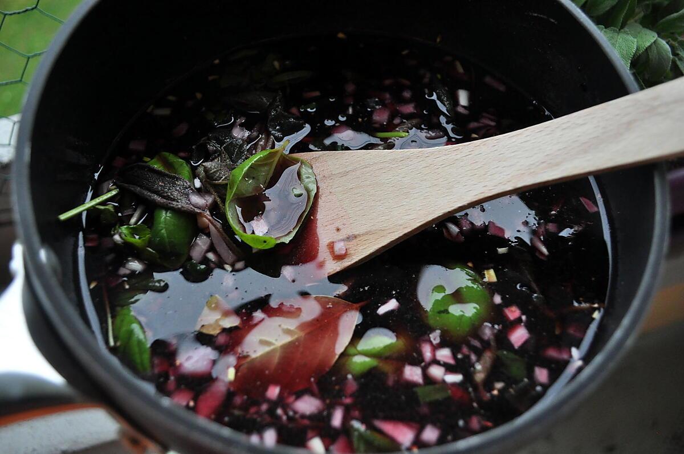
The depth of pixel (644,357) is 16.0 inches.
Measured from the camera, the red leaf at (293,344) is 12.6 inches away.
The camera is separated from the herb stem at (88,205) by 13.4 inches.
